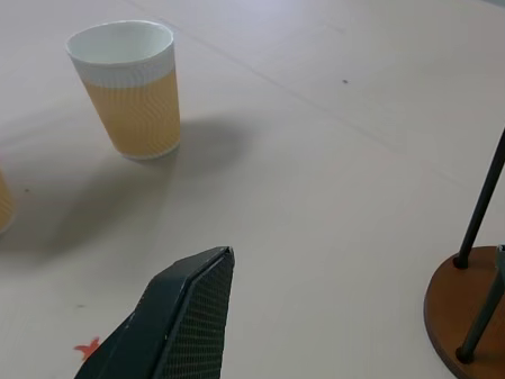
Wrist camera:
[INFO] length of the cup near column 137, row 98 (inches): 4.0
[INFO] the cup near column 137, row 98 width across (inches): 2.4
[INFO] depth to the cup near column 137, row 98 (inches): 12.4
